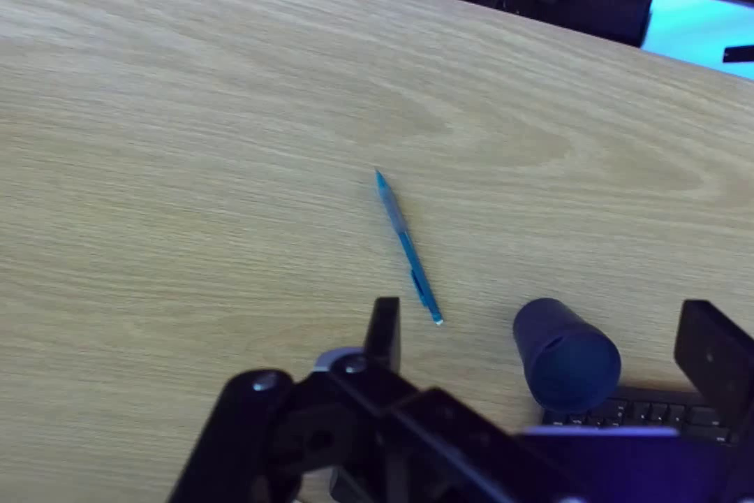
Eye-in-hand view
- How long is the cup in actual size? (in inches) A rough figure will do.
- 4 inches
- For this image, determine the depth of the cup. (in inches) A rough figure will do.
- 16 inches
- I'm curious how wide the cup is. (in inches) A rough figure will do.
- 3 inches
